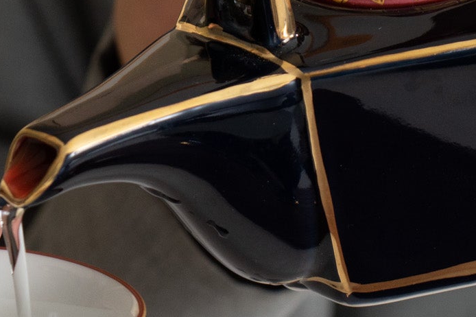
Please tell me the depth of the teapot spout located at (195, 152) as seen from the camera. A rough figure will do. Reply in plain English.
40 cm from the camera.

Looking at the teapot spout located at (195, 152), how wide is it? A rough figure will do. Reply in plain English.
I'd estimate 3 cm.

